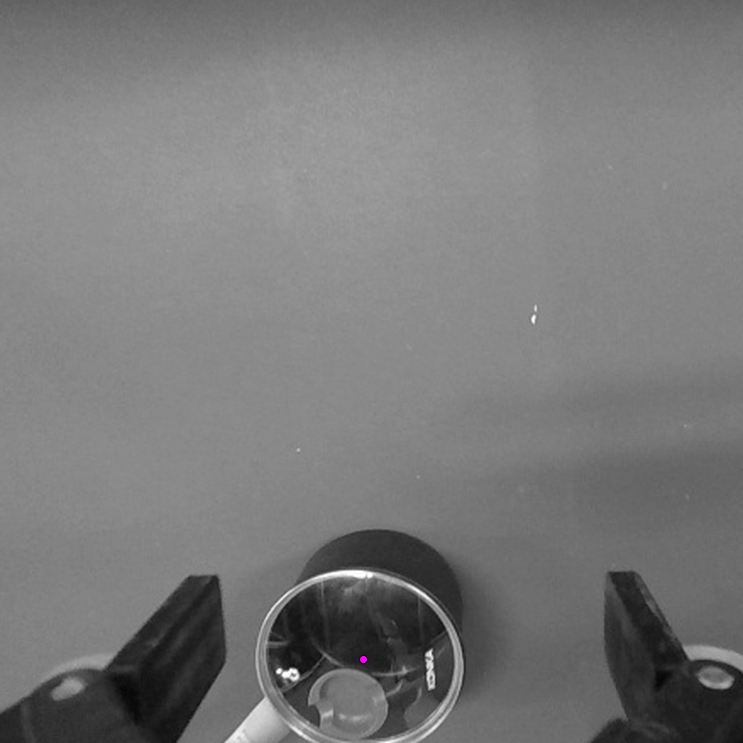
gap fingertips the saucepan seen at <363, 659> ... 42 cm.
